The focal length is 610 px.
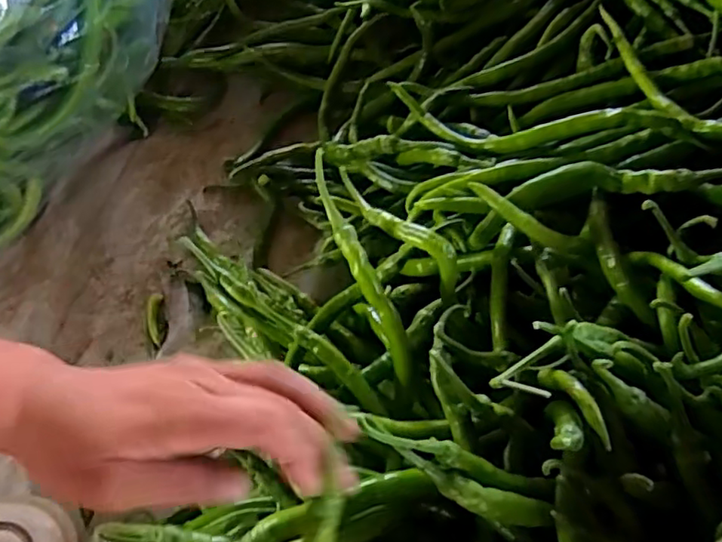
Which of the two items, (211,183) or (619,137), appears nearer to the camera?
(619,137)

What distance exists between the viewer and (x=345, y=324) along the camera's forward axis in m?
0.51

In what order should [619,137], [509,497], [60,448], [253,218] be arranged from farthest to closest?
1. [253,218]
2. [619,137]
3. [509,497]
4. [60,448]

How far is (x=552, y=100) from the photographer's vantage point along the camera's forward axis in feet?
1.74

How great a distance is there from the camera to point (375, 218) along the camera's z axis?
431mm

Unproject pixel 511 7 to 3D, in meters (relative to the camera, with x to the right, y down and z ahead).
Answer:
(0.143, -0.249, 0.574)

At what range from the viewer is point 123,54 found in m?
0.52

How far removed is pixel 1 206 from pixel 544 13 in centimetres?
51.9

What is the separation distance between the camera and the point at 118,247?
0.60 m

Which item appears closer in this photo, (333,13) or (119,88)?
(119,88)

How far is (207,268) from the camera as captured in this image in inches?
20.06

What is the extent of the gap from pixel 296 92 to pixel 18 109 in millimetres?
282

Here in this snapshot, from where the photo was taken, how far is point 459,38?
0.58 metres

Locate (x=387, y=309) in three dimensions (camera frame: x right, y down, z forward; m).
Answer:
(0.018, 0.026, 0.407)

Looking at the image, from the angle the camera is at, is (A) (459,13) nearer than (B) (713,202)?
No

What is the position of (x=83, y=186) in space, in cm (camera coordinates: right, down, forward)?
(-28.6, -8.7, 62.6)

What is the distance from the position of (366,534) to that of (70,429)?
0.17 meters

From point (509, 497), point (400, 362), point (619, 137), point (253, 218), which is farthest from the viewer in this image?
point (253, 218)

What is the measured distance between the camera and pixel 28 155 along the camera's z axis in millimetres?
503

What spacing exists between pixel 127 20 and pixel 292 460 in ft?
1.37

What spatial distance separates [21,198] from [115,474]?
1.274 ft

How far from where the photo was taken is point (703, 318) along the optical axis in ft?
1.30

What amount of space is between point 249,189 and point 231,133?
0.08 meters
